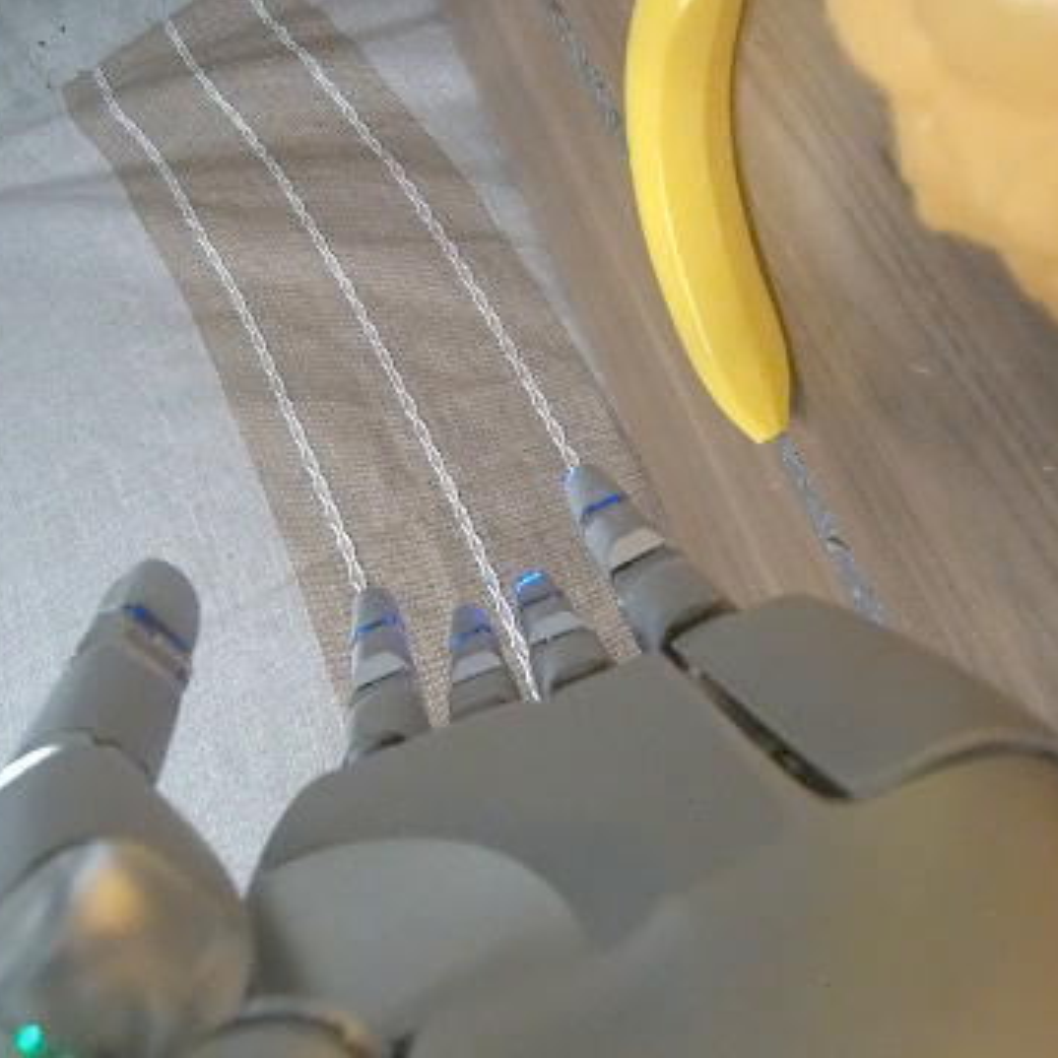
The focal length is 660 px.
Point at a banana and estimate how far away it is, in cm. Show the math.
Pixel: (704, 199)
Opposite edges: (641, 226), (746, 212)
Span in pixels = sqrt((746 - 641)^2 + (226 - 212)^2) = 106 px
Actual span ≈ 3.7 cm
Depth = focal length * actual span / span in pixels = 660 * 3.7 / 106 = 23.0 cm
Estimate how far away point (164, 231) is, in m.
0.740
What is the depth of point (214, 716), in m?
0.569
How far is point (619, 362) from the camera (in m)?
0.518
